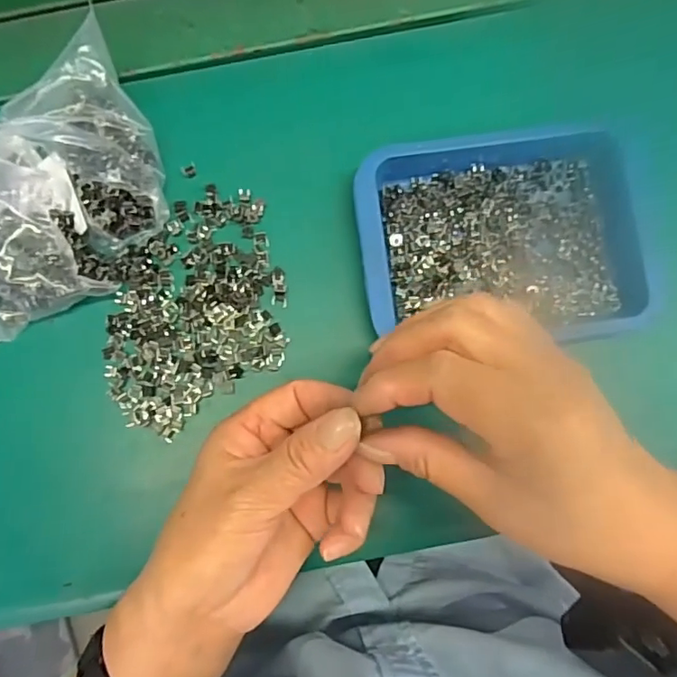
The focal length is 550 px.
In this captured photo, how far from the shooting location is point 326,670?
28.6 centimetres

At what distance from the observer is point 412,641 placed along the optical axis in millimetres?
308

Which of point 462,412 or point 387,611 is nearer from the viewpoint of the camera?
point 462,412

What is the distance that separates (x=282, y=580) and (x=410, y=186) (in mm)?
225

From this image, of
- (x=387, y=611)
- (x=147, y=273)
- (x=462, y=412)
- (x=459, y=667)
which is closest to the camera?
(x=462, y=412)

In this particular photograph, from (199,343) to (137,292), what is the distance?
0.047 m

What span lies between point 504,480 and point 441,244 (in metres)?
0.160

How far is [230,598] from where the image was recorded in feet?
0.719

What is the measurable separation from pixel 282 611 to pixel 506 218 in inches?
11.96

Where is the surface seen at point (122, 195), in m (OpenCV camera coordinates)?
(-0.122, -0.080, 0.306)

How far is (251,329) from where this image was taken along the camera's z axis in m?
0.312

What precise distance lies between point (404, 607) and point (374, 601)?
0.071 feet

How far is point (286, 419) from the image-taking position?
24.1 cm

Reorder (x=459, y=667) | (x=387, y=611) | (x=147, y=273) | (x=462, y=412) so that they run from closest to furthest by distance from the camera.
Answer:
(x=462, y=412)
(x=459, y=667)
(x=147, y=273)
(x=387, y=611)

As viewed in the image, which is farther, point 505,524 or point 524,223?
point 524,223

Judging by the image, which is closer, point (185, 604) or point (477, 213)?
point (185, 604)

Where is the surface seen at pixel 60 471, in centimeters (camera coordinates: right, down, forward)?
(-47.3, 22.7, 88.9)

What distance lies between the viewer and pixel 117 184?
29.7 cm

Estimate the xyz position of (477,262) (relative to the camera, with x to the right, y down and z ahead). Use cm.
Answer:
(7.8, -4.2, 32.1)

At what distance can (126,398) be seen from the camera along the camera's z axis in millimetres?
301

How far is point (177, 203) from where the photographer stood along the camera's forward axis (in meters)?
0.323

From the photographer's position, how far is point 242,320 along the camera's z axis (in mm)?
312

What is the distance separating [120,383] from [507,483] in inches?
8.40
